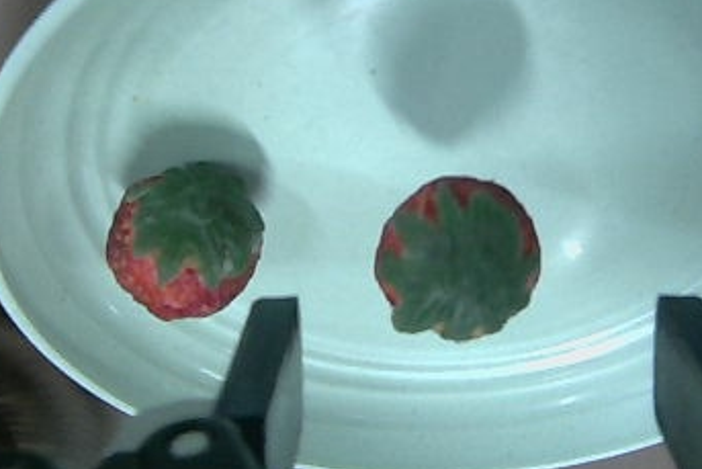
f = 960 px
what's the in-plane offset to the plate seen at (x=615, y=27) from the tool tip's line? 2.7 centimeters to the right and 4.7 centimeters up
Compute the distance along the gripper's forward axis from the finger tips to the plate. 3.5 centimeters
